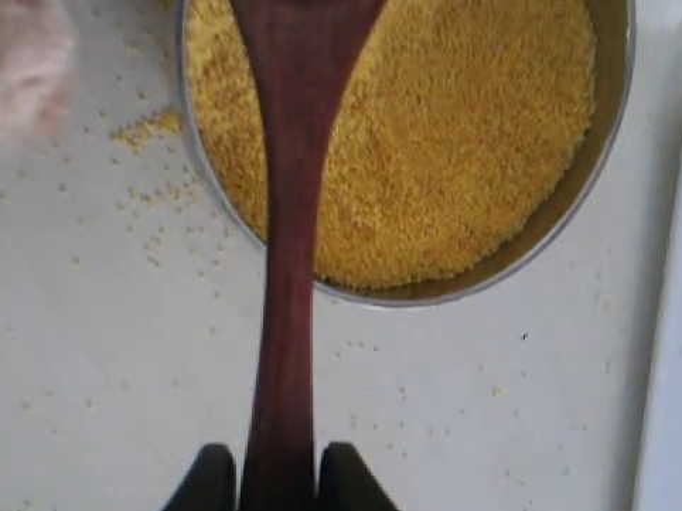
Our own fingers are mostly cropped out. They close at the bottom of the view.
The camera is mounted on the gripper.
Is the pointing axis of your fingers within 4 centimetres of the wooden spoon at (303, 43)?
No.
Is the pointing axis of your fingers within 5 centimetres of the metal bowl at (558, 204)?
No.
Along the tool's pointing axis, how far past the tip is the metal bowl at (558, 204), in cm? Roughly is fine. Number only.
12
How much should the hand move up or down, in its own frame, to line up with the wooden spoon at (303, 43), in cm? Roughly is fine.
up 7
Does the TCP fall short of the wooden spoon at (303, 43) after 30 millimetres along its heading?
No.
